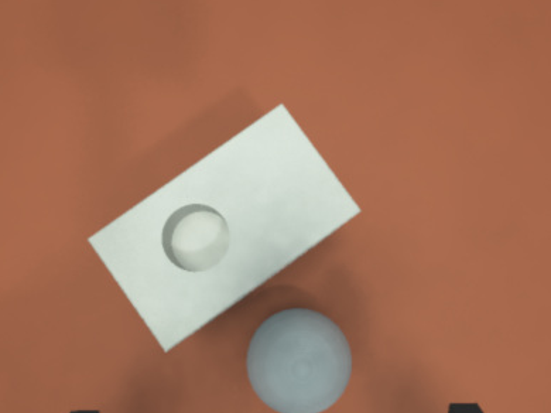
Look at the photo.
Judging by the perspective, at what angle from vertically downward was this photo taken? 8 degrees
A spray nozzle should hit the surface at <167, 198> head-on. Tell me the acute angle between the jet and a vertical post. 0 degrees
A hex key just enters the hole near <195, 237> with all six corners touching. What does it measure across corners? 20mm
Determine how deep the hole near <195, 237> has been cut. 17mm
